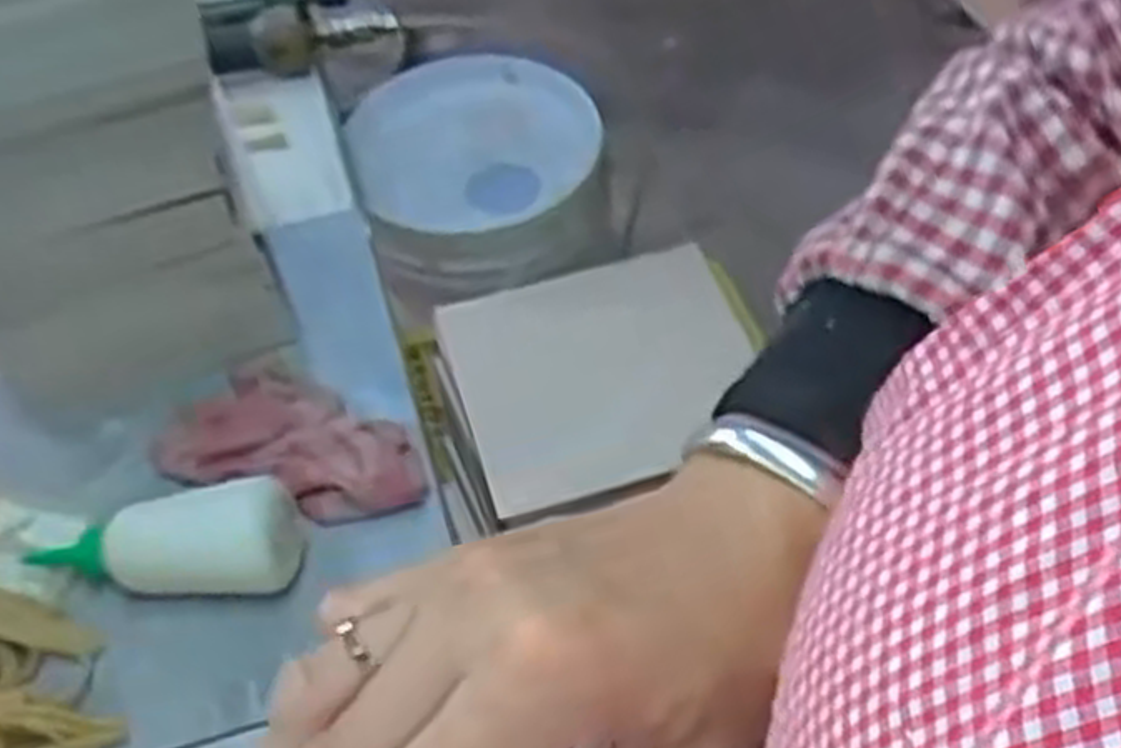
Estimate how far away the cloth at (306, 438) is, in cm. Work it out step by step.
Edges: (173, 419), (429, 490)
Real size ≈ 16.4 cm
Size in the image = √((429 − 173)² + (490 − 419)²) = 266 px
Focal length ≈ 1290 px
Depth = focal length × real size ÷ size in the image = 1290 × 16.4 ÷ 266 = 79.5 cm
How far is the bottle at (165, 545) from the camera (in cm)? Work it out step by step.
Edges: (24, 563), (306, 533)
Real size ≈ 16.0 cm
Size in the image = √((306 − 24)² + (563 − 533)²) = 284 px
Depth = focal length × real size ÷ size in the image = 1290 × 16.0 ÷ 284 = 72.7 cm
